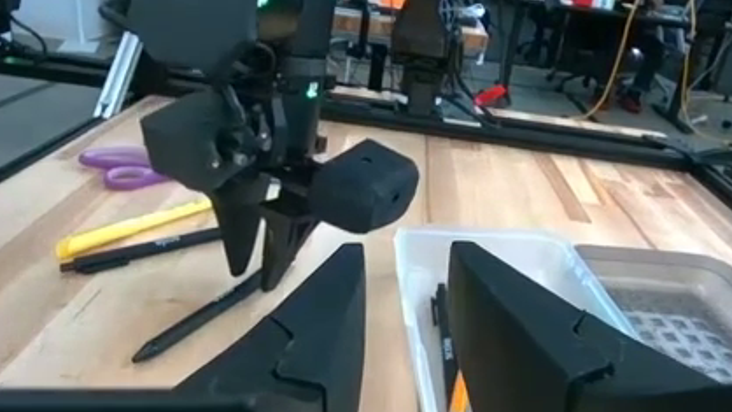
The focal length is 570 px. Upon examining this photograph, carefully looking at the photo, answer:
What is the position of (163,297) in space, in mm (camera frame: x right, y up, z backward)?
(-132, -59, -374)

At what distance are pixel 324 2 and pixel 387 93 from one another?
0.527m

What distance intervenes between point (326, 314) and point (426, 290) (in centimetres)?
33.9

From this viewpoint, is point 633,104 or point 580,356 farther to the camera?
point 633,104

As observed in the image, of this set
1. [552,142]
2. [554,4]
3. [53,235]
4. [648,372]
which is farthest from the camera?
[554,4]

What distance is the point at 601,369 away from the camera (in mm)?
63

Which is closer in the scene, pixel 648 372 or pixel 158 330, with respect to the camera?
pixel 648 372

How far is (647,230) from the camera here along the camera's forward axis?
562 millimetres

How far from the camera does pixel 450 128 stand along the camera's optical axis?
74.4 cm

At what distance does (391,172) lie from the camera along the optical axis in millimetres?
314

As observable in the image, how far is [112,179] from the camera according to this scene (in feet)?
1.667

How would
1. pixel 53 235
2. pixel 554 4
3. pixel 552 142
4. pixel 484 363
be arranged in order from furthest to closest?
pixel 554 4 > pixel 552 142 > pixel 53 235 > pixel 484 363

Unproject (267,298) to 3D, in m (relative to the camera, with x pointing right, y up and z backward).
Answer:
(-0.066, -0.061, -0.382)

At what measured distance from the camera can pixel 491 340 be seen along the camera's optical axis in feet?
0.276

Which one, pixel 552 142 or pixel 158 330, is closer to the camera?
pixel 158 330

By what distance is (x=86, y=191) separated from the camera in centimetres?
49.5

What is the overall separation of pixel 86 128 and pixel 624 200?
59.9 centimetres

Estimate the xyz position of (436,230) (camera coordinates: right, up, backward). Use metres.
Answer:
(0.054, -0.018, -0.437)

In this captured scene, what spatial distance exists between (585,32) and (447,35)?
3.693 m

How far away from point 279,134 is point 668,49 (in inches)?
169.34

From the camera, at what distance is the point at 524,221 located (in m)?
0.551

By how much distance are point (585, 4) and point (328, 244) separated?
12.154 feet

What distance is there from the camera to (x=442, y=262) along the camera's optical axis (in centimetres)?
43.2
